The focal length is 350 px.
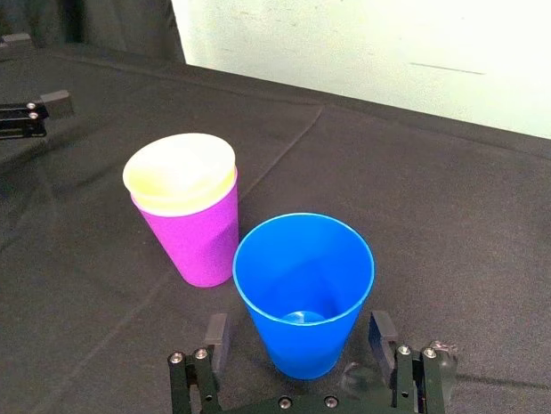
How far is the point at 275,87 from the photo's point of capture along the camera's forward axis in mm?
483

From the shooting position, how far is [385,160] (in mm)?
348

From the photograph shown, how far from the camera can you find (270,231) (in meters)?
0.18

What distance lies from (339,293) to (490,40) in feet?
1.83

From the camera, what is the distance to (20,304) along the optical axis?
248 millimetres

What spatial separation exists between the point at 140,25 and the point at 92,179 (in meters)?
0.54

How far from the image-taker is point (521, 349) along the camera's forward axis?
205 mm

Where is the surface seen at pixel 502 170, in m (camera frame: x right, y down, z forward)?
(0.212, -0.034, 0.324)

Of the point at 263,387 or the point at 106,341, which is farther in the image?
the point at 106,341

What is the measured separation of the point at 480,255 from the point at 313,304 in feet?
0.44

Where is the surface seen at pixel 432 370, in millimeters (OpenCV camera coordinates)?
(64, 67, 142)

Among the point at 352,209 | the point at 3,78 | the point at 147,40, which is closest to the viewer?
the point at 352,209

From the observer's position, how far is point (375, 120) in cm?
40.2

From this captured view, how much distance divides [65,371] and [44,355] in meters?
0.02

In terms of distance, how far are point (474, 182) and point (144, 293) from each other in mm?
293

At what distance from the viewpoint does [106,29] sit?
29.81 inches

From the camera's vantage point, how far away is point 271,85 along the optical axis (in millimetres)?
491

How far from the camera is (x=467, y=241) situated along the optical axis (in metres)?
0.27

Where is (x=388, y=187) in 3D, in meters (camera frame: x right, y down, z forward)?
(0.103, -0.018, 0.318)

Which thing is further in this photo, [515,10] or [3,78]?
[3,78]

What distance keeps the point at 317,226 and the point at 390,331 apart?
0.199 feet

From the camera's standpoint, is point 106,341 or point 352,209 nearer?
point 106,341

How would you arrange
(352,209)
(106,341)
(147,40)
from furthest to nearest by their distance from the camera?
(147,40), (352,209), (106,341)
